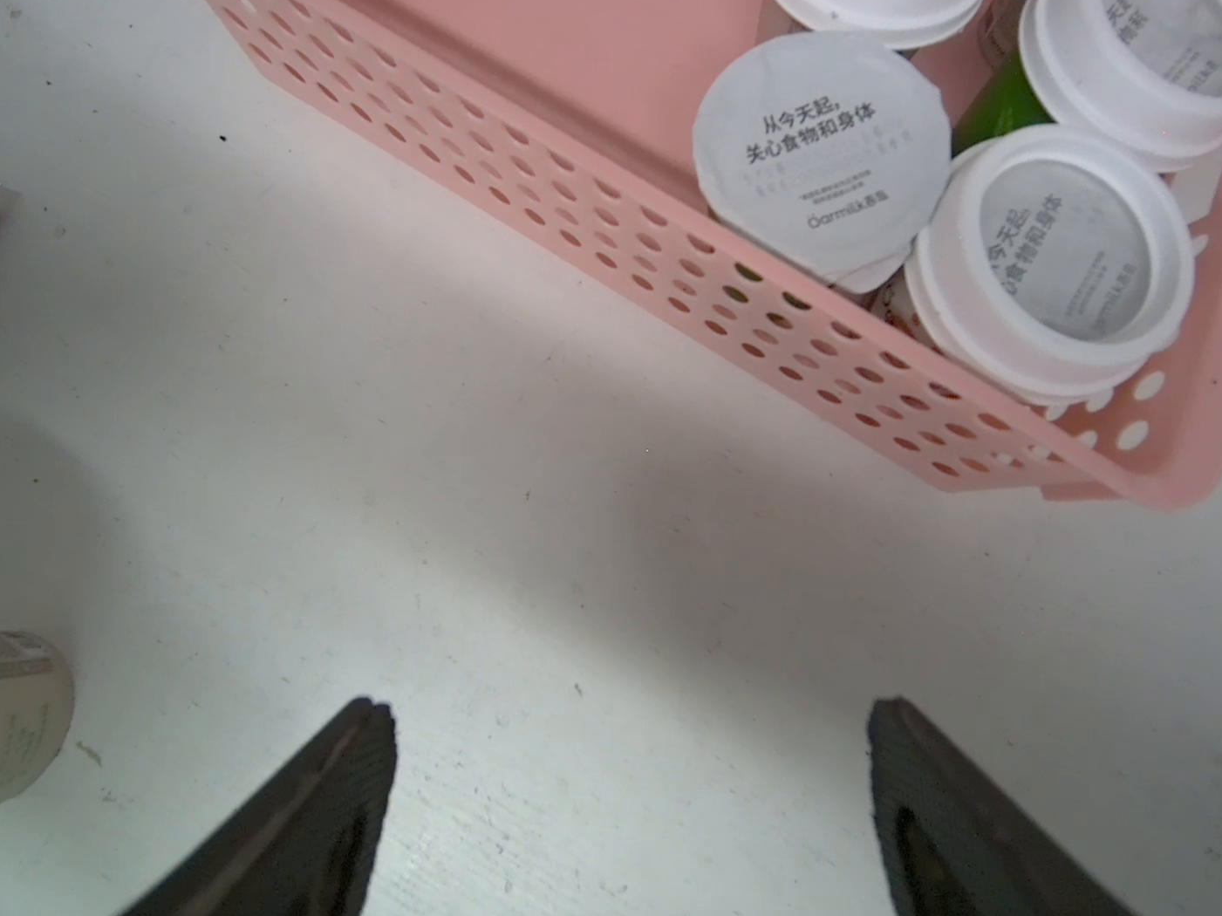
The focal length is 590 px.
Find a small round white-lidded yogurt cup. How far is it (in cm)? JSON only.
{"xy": [819, 126], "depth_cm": 17.1}
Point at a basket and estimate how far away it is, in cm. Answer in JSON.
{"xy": [511, 23], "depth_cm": 25.1}
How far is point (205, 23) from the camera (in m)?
0.244
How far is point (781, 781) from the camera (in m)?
0.193
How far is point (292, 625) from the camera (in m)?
0.195
